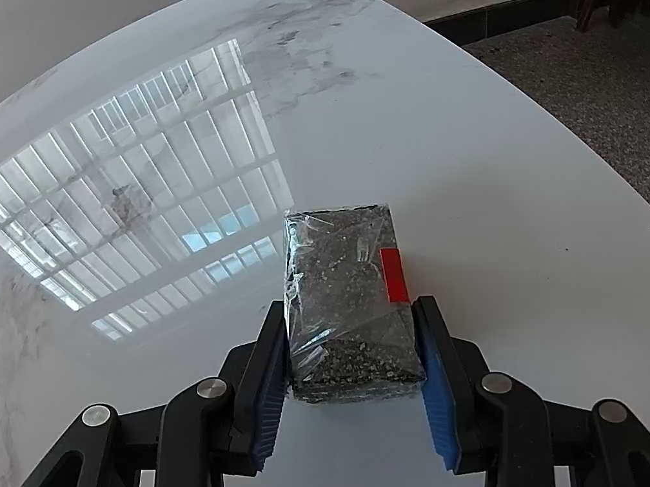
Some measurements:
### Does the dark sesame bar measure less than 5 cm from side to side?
yes

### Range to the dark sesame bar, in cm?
From where the picture was taken, the dark sesame bar is about 10.8 cm away.

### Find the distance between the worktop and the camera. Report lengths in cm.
As far as I can tell, the worktop is 12.7 cm from the camera.

